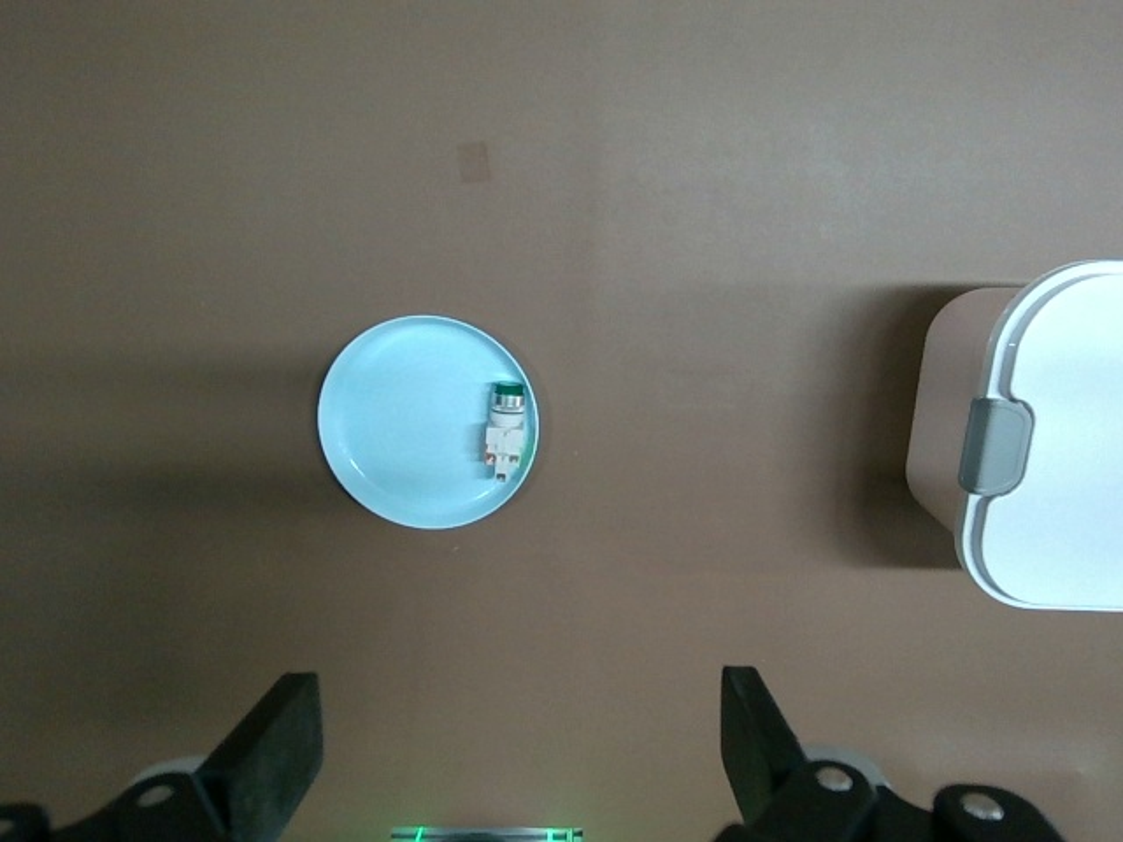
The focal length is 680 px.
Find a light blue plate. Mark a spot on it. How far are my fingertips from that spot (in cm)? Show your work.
Where the fingertips would meet: at (524, 685), depth ≈ 16.4 cm
Light blue plate: at (407, 390), depth ≈ 57.6 cm
Ahead = object depth − fingertip depth = 57.6 − 16.4 = 41.2 cm
Right of the fingertips ≈ -12.5 cm
Down from the fingertips ≈ -9.4 cm
Distance = √(ahead² + right² + down²) = √(41.2² + (-12.5)² + (-9.4)²) = 44.1 cm
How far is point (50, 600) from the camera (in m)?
0.620
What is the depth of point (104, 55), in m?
0.512
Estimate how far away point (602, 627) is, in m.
0.636
